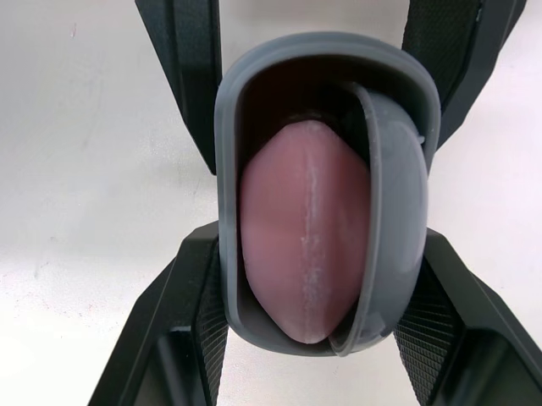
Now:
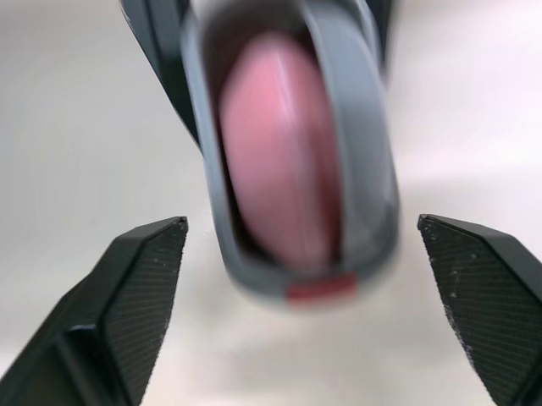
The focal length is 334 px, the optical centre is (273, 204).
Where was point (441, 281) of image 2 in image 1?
on the gripper
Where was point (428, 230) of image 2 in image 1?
on the gripper
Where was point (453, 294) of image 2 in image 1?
on the gripper
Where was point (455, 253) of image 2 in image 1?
on the gripper
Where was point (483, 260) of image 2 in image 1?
on the gripper
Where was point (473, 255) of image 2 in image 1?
on the gripper
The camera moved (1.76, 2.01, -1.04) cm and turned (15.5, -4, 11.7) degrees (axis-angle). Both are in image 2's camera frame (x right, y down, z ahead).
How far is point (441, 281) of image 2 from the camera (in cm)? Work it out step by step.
Same point in image 1: it moves with the camera, so can't triangulate
Depth by eye ~ 8.9 cm
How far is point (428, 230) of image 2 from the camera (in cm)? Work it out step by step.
Same point in image 1: it moves with the camera, so can't triangulate
Depth by eye ~ 9.6 cm
